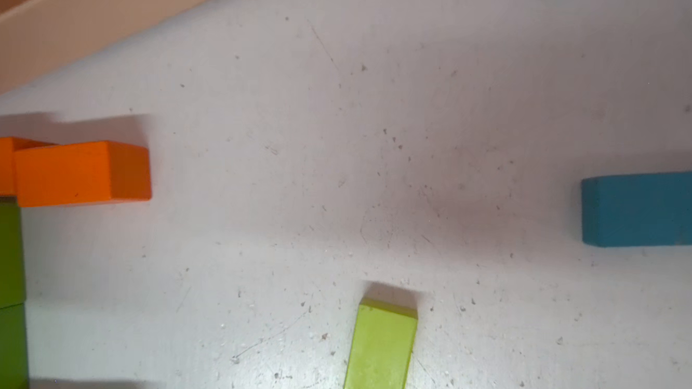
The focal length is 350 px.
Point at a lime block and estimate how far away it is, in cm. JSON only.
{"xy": [378, 372], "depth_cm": 17.4}
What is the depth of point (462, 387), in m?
0.181
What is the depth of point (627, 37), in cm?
16.5
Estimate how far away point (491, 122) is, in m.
0.175
